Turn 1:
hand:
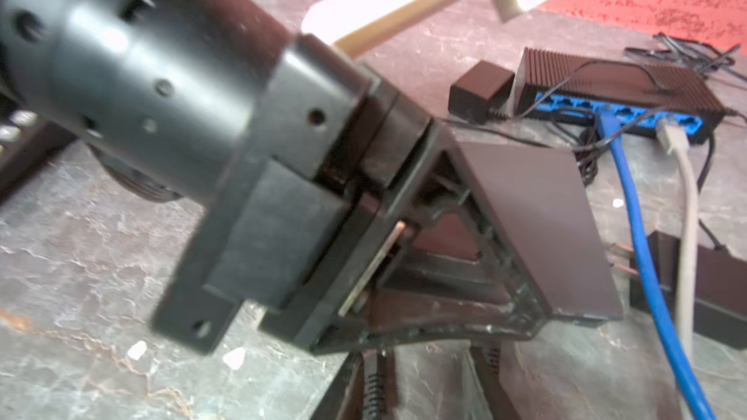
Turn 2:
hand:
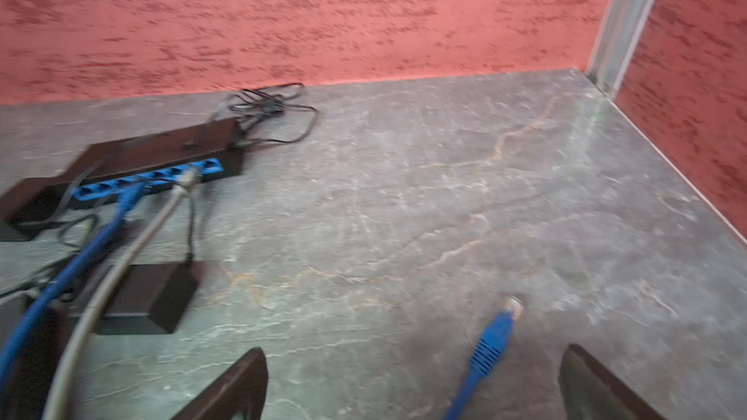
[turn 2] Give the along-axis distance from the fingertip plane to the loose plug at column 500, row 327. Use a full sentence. The remaining forward travel before the fingers are even with the loose plug at column 500, row 327 is 2.4 inches.
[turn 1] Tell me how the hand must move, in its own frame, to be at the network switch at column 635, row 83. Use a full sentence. Getting the fingertips onto the network switch at column 635, row 83 requires moving 7.1 inches to the right, 2.1 inches up and 7.3 inches forward.
